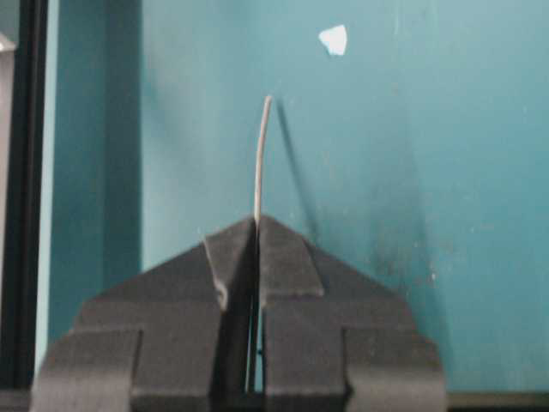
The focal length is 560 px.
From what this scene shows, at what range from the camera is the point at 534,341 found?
0.173 metres

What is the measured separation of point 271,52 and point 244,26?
0.015m

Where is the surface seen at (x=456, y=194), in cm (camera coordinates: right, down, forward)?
(6.2, -0.6, 18.5)

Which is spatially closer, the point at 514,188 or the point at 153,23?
the point at 514,188

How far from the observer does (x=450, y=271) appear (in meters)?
0.180

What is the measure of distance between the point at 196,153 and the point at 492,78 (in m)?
0.106

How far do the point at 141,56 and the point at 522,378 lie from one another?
17.1cm

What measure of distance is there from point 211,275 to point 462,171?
0.120m

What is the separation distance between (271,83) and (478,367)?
4.63 inches

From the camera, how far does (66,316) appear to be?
191mm

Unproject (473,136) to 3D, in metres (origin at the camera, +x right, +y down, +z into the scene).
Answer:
(0.068, -0.026, 0.188)

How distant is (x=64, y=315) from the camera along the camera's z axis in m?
0.191

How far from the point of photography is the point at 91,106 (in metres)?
0.207

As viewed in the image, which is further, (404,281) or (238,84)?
(238,84)

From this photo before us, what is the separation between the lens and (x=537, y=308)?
0.574 ft

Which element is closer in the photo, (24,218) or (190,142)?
(24,218)

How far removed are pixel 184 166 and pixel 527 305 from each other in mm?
123

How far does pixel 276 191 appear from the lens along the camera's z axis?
0.192 meters

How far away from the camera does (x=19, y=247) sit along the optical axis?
0.552 ft

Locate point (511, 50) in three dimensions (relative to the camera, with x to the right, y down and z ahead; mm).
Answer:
(83, -57, 193)

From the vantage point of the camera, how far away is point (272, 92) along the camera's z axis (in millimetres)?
200
